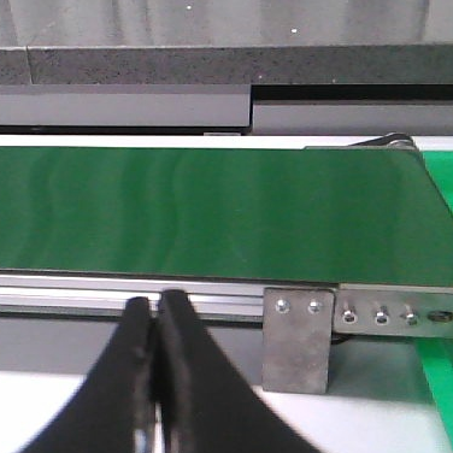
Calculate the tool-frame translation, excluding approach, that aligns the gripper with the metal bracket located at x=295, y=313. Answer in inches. 2.6 in right, then 3.5 in down
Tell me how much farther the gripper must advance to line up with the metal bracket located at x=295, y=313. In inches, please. Roughly 5.6 in
